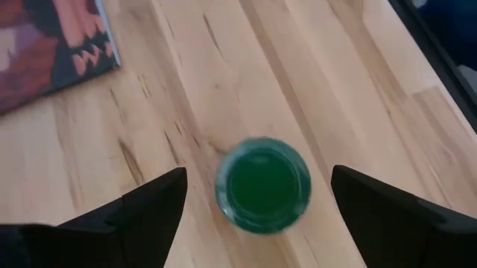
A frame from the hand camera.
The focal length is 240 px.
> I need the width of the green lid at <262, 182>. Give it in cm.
4.3 cm.
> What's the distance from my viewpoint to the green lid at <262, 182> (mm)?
111 mm.
